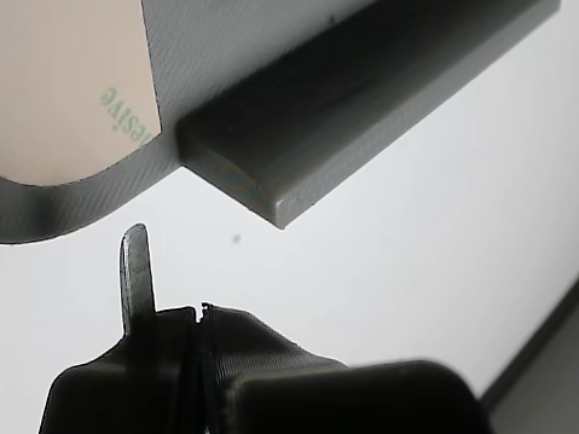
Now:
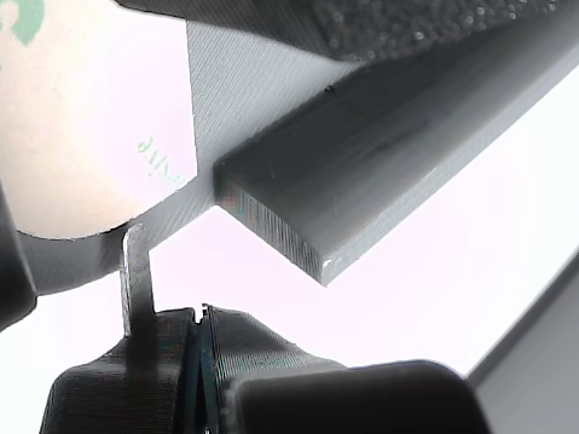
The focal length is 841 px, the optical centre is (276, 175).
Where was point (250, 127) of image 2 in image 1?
[209, 88]
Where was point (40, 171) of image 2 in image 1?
[11, 113]
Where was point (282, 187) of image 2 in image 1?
[239, 139]
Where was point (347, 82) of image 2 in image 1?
[302, 50]
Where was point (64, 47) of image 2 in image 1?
out of view
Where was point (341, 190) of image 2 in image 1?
[294, 139]
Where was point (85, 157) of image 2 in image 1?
[52, 103]
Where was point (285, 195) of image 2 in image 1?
[242, 145]
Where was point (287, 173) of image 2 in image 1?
[243, 127]
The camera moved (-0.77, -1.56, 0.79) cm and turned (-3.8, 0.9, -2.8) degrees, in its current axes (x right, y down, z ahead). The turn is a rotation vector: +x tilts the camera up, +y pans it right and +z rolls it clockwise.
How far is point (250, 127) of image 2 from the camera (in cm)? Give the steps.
Same point in image 1: (209, 88)
Lens distortion: small
Without the rotation = (209, 88) rotated by (3.8, -0.9, 2.8) degrees = (201, 27)
Parallax in y = 27 - 127 = -100 px
Pixels from centre = 27 - 175 = -148 px
Depth = (focal length * move down - pixels from centre * move ahead) / parallax = (841 * (-1.56) - (-148) * 0.79) / (-100) = (-1311.96 - (-116.92)) / (-100) = -1195.04 / (-100) = 12.0 cm
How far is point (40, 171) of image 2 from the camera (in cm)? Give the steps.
Same point in image 1: (11, 113)
Lens distortion: too large to triangulate
Estimated depth ≈ 9.0 cm
